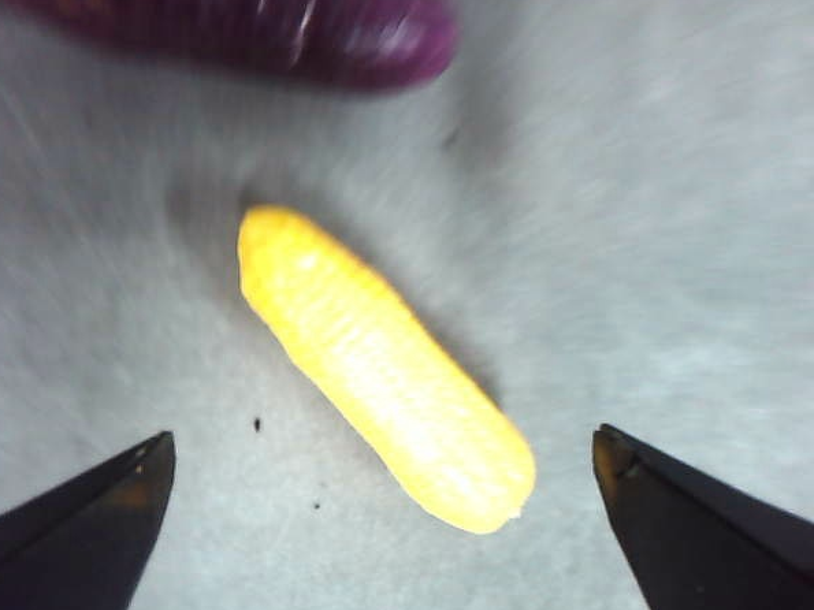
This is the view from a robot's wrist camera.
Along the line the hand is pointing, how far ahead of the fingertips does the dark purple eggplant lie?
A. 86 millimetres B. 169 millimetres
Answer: A. 86 millimetres
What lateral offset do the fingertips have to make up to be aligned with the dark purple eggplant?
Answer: 12 millimetres to the left
